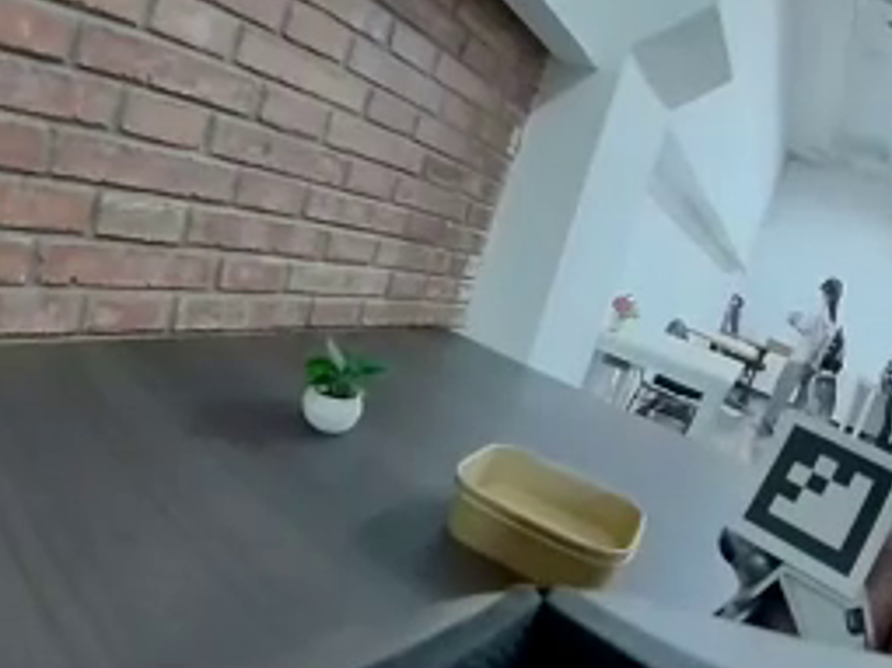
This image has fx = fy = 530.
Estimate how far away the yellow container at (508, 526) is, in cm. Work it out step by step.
Actual size ≈ 14.9 cm
Opposite edges: (459, 484), (627, 562)
Size in pixels = √((627 - 459)² + (562 - 484)²) = 185 px
Depth = focal length · actual size / size in pixels = 530 · 14.9 / 185 = 42.7 cm
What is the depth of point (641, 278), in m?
2.57
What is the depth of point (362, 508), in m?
0.44
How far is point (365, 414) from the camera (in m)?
0.62
